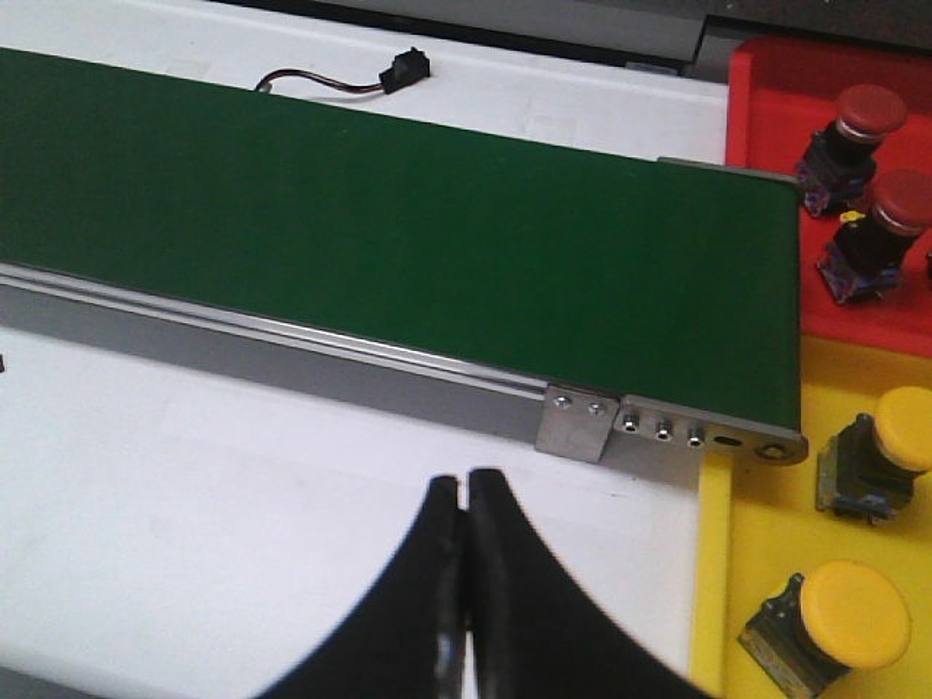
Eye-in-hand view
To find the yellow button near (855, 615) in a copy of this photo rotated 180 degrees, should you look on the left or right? left
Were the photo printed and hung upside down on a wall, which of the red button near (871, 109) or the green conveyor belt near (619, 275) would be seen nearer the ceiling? the green conveyor belt
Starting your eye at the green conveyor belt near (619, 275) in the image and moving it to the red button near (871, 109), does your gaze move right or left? right
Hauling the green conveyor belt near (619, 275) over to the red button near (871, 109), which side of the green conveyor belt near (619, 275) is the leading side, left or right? right
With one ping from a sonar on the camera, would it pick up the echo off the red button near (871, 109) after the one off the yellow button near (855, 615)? yes
